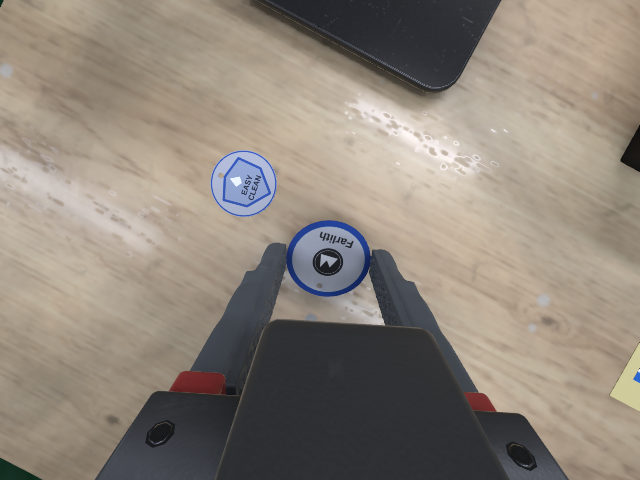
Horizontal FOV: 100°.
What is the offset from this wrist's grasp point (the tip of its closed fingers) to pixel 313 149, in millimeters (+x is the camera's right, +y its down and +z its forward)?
(-10, -83, 44)

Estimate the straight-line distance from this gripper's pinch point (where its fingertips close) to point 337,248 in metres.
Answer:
0.009

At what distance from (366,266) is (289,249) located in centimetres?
4.9

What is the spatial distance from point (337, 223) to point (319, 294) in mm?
50

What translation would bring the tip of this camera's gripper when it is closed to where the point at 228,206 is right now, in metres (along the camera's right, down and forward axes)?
(-0.077, -0.038, 0.044)

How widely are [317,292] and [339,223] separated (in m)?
0.049

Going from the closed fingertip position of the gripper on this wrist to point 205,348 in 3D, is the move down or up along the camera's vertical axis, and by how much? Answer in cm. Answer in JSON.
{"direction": "down", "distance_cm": 2.2}

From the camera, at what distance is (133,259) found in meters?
0.214

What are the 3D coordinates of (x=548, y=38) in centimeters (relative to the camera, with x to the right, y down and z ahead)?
(17.8, -15.7, 21.0)

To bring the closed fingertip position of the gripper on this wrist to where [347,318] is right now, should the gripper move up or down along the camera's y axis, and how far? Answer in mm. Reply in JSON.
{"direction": "down", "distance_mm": 51}

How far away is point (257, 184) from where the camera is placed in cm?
21.2

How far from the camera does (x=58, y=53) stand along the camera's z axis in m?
0.210

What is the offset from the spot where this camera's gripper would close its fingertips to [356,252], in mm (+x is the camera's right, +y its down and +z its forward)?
(17, -4, -3)

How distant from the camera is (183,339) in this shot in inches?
8.48

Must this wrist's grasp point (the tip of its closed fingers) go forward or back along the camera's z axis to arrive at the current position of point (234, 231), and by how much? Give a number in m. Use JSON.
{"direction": "forward", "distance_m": 0.045}

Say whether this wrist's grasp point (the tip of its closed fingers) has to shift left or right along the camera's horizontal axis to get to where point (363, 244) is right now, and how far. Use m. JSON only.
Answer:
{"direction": "right", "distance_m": 0.021}

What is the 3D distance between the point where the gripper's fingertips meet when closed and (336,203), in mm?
61

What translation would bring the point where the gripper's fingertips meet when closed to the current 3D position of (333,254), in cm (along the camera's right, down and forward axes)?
(0.3, -0.3, -0.2)

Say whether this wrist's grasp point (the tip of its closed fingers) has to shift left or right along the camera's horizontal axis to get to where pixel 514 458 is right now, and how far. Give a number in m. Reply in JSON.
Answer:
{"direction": "right", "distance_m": 0.031}

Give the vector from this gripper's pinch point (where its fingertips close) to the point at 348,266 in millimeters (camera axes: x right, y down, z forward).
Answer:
(13, 5, 1)
